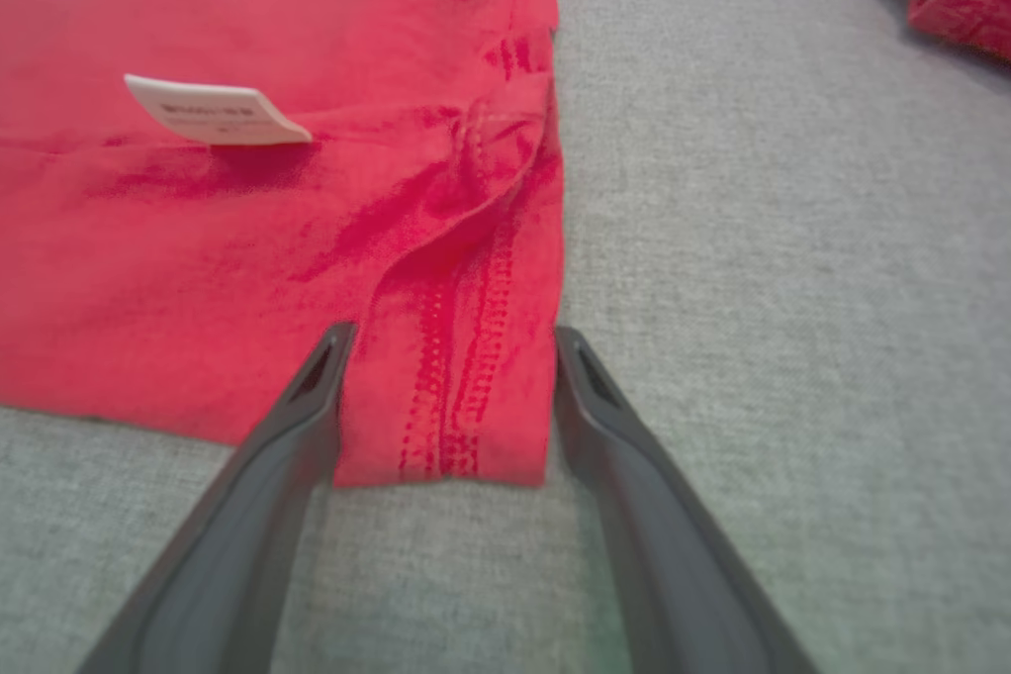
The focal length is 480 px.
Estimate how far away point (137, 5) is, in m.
0.192
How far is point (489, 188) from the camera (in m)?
0.119
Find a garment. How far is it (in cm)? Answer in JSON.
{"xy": [93, 266], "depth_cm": 11.6}
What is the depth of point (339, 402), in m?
0.090
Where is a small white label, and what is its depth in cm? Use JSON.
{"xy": [212, 113], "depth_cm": 11.2}
